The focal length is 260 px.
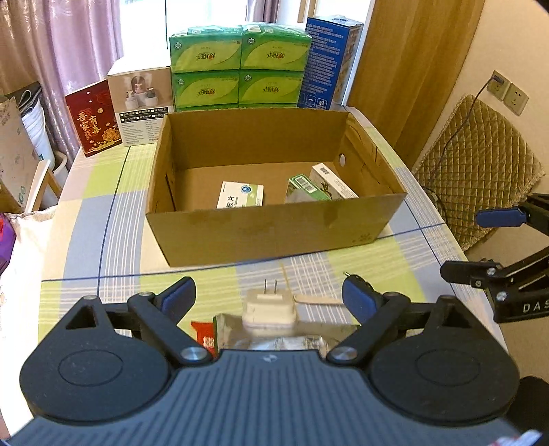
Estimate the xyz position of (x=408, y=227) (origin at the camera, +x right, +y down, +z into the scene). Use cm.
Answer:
(26.4, 1.8, 44.3)

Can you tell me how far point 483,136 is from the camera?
2.004ft

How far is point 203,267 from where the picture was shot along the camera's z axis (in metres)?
0.354

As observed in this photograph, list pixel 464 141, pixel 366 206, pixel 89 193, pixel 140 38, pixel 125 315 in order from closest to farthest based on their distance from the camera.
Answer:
pixel 125 315 → pixel 366 206 → pixel 89 193 → pixel 464 141 → pixel 140 38

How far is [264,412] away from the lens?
0.135 feet

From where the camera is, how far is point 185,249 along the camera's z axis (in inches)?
12.24

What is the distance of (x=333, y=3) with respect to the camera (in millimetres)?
588

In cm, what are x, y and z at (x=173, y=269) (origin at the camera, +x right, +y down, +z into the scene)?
(-14.1, 7.4, 34.4)

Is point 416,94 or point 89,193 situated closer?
point 89,193

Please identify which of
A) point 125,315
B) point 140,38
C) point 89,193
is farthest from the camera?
point 140,38

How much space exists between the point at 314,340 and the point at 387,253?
0.224 metres

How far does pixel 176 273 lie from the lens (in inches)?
13.47

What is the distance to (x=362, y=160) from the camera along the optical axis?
0.409 m

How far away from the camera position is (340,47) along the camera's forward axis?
1.329ft

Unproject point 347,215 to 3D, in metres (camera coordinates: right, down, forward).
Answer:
(0.097, -0.003, 0.318)

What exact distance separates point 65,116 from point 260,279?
1483mm

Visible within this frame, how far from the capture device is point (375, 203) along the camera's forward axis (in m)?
0.311

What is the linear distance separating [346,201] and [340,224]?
0.051m

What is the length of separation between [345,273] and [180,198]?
0.298 meters

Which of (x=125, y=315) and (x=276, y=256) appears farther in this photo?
(x=276, y=256)

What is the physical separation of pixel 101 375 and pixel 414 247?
480 mm

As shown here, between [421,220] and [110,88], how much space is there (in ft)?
2.179

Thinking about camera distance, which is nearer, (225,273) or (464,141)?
(225,273)
